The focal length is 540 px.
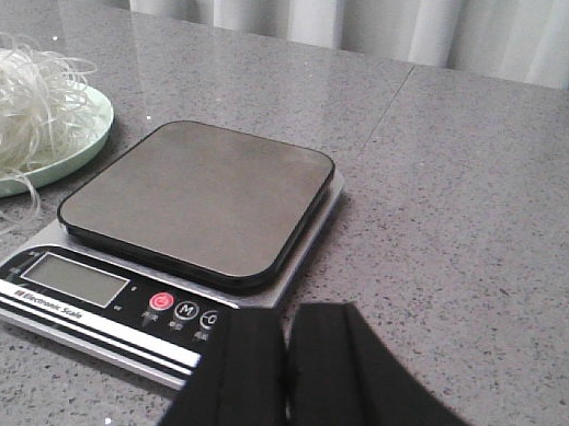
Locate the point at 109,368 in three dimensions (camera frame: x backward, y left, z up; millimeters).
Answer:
(-268, 87, -77)

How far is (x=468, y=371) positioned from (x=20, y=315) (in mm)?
227

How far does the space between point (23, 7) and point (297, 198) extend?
60.3cm

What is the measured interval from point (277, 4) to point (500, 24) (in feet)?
0.889

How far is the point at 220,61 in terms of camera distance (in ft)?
2.003

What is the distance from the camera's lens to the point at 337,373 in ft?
0.295

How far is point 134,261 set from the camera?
30.0cm

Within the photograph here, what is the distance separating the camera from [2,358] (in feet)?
0.886

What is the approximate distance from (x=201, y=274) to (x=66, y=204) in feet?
0.321

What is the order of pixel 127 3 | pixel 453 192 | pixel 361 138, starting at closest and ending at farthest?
pixel 453 192, pixel 361 138, pixel 127 3

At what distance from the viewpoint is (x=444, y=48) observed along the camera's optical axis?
63.0cm

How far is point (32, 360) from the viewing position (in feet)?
0.886

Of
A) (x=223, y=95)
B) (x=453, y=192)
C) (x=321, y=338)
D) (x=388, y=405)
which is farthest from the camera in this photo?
(x=223, y=95)

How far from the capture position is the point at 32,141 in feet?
1.186

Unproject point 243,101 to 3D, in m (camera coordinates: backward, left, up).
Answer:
(-0.528, 0.040, 0.110)

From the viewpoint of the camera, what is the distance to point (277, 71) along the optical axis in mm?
595

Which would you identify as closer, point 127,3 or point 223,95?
point 223,95

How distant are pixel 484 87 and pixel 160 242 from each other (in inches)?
17.15

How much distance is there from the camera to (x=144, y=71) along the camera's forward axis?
576mm

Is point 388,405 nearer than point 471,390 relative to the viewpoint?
Yes

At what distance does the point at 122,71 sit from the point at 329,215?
0.316 metres

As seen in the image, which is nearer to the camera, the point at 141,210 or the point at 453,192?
the point at 141,210

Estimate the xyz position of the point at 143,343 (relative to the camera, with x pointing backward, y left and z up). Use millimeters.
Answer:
(-257, 67, -62)
